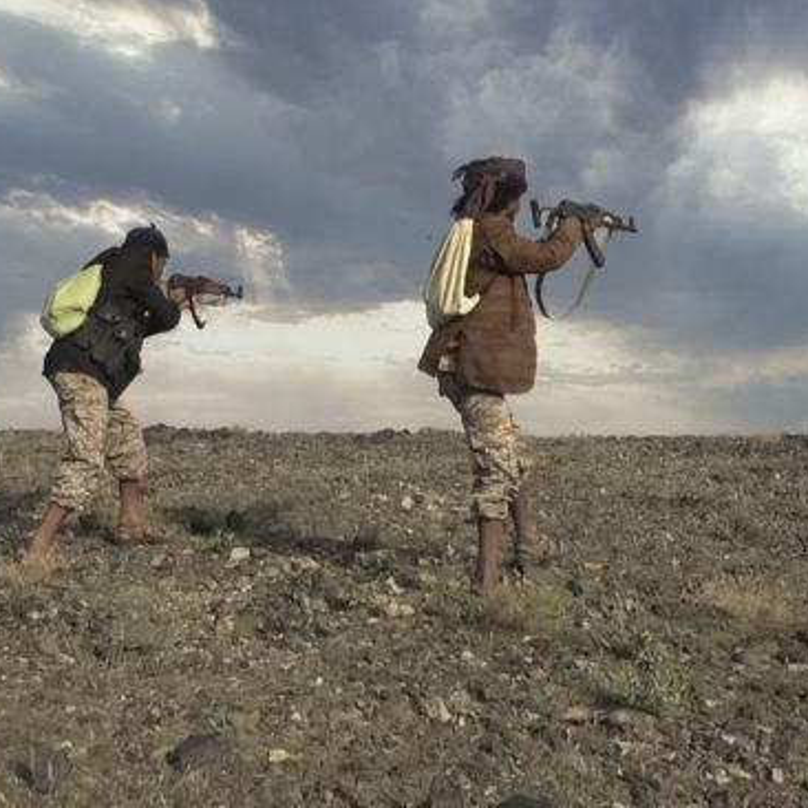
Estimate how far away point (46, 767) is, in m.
4.734
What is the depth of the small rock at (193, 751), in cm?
489.1
